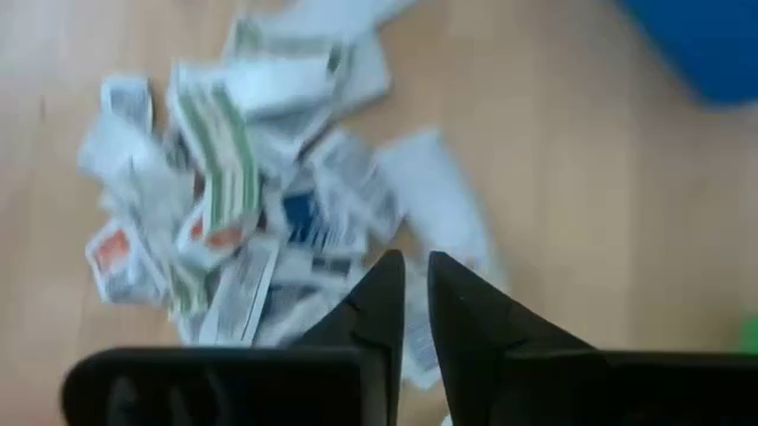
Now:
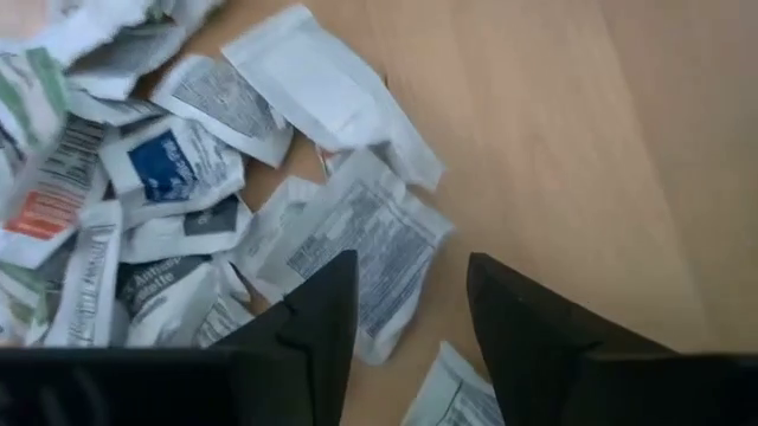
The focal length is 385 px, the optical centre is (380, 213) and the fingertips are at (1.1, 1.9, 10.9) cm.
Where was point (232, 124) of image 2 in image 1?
[364, 201]
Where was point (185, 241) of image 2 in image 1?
[311, 274]
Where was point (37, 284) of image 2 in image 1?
[200, 276]
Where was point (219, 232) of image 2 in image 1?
[336, 274]
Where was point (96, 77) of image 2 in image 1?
[268, 135]
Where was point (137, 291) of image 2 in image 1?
[273, 302]
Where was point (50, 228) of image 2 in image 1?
[221, 244]
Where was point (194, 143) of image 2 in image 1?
[331, 206]
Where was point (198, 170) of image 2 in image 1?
[329, 228]
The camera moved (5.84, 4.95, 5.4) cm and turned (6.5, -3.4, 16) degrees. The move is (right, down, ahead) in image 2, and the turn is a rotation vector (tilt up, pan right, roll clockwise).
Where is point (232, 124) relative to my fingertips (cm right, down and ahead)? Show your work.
In image 1: (364, 201)
Lens distortion: small
Corrected for the turn = (364, 201) rotated by (-6.5, 3.4, -16) degrees = (390, 246)
Shift in x = 390 - 232 = 158 px
Pixels from centre = 390 - 380 = 10 px
Depth = (focal length * move right - pixels from centre * move ahead) / shift = (385 * 5.84 - 10 * 5.4) / 158 = (2248.4 - 54) / 158 = 2194.4 / 158 = 13.9 cm
Right of the camera = (x - centre x) * depth / focal length = (232 - 380) * 13.9 / 385 = -5.3 cm
Down from the camera = (y - centre y) * depth / focal length = (124 - 213) * 13.9 / 385 = -3.2 cm
From the fingertips = (right, down, depth) - fingertips = (-5.3, -3.2, 13.9) - (1.1, 1.9, 10.9) = (-6.4, -5.1, 3.0) cm
Between the fingers? no
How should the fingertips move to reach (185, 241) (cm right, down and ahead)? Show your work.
In image 1: (311, 274)
Lens distortion: small
Corrected for the turn = (311, 274) rotated by (-6.5, 3.4, -16) degrees = (358, 333)
Shift in x = 358 - 185 = 173 px
Pixels from centre = 358 - 380 = -22 px
Depth = (focal length * move right - pixels from centre * move ahead) / shift = (385 * 5.84 - (-22) * 5.4) / 173 = (2248.4 - (-118.8)) / 173 = 2367.2 / 173 = 13.7 cm
Right of the camera = (x - centre x) * depth / focal length = (185 - 380) * 13.7 / 385 = -6.9 cm
Down from the camera = (y - centre y) * depth / focal length = (241 - 213) * 13.7 / 385 = 1.0 cm
From the fingertips = (right, down, depth) - fingertips = (-6.9, 1.0, 13.7) - (1.1, 1.9, 10.9) = (-8.0, -0.9, 2.8) cm
Between the fingers? no
